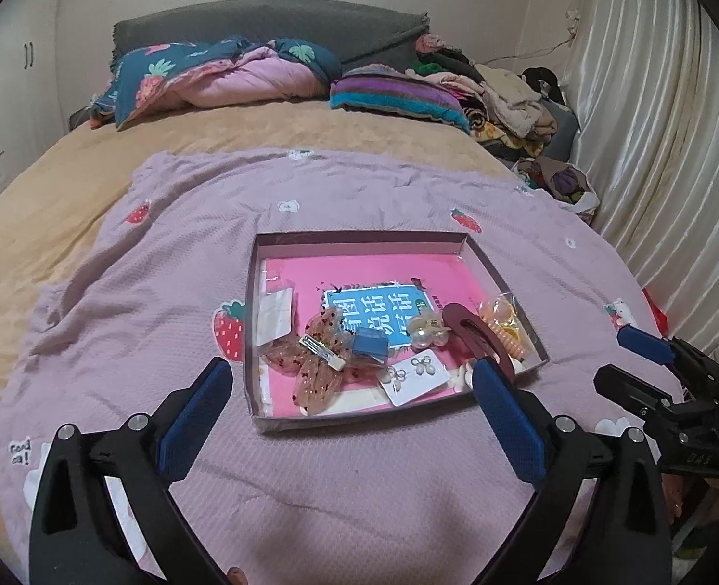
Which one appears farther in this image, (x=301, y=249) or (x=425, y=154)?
(x=425, y=154)

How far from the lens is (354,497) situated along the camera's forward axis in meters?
0.197

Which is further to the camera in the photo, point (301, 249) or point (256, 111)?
point (256, 111)

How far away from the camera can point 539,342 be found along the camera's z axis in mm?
293

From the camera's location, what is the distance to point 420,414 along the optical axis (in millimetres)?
257

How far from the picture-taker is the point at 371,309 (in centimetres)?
33.3

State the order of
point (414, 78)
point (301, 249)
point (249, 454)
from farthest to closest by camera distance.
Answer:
point (414, 78)
point (301, 249)
point (249, 454)

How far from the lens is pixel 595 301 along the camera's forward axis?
0.406 m

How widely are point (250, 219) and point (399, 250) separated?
219 mm

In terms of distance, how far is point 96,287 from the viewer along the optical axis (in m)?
0.247

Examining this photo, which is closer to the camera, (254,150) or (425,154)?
(254,150)

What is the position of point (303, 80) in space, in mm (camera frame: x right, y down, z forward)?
(-225, -877, 986)

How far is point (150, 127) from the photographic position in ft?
2.479

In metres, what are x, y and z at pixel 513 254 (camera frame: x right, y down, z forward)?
(0.262, -0.062, 0.454)

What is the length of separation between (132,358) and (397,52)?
214.9cm

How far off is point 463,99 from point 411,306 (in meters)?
1.566

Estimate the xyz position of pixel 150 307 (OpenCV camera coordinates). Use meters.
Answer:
(-0.234, 0.020, 0.273)

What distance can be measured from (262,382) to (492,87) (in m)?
1.994

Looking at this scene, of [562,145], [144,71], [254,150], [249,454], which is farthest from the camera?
[562,145]

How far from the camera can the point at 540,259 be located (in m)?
0.464

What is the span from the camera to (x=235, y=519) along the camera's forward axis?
16.4cm

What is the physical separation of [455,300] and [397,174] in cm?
34.7

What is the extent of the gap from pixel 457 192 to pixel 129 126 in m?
1.230
